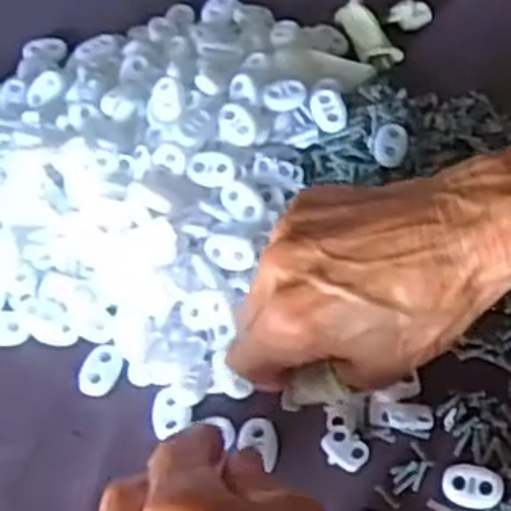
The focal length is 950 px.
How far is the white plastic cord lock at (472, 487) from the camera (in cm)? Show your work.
Edge pixels: (441, 487), (504, 487)
True size ≈ 2.4 cm
Size in pixels = 504 − 441 = 63 px
Distance from the camera = focal length × true size ÷ size in pixels = 950 × 2.4 ÷ 63 = 36.2 cm
